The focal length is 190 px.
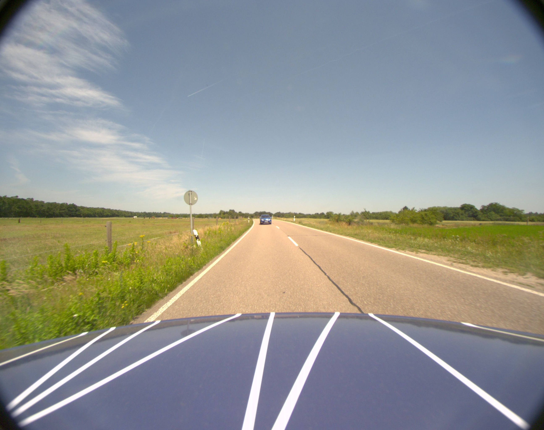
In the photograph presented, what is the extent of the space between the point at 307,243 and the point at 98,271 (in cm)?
859

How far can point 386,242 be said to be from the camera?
9.42m

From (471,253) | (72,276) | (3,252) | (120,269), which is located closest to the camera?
(72,276)

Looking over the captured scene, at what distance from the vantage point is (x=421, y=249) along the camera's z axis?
7.64 meters

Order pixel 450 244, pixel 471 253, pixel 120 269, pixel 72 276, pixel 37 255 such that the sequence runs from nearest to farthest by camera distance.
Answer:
pixel 72 276 < pixel 120 269 < pixel 471 253 < pixel 450 244 < pixel 37 255

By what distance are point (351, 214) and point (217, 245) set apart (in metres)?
26.2

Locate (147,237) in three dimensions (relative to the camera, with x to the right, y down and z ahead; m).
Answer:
(-9.72, 1.57, 14.78)

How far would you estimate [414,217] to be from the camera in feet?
122

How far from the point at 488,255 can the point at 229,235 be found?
41.6 feet

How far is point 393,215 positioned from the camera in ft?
128

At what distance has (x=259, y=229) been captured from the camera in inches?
837

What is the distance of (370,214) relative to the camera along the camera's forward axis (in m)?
33.3

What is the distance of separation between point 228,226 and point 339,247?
1390cm

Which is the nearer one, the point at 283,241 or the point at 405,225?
the point at 283,241

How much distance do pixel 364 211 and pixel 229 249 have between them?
30.2 metres

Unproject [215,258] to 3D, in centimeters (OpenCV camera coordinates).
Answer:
(-227, 163, 745)

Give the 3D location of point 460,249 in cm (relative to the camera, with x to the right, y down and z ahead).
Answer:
(707, 123, 719)

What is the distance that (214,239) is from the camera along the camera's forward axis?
1150 cm

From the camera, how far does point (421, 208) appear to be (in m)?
43.6

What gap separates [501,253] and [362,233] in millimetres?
6421

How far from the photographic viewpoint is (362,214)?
33010 millimetres

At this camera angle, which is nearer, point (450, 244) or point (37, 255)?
point (450, 244)

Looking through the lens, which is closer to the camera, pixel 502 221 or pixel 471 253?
pixel 471 253
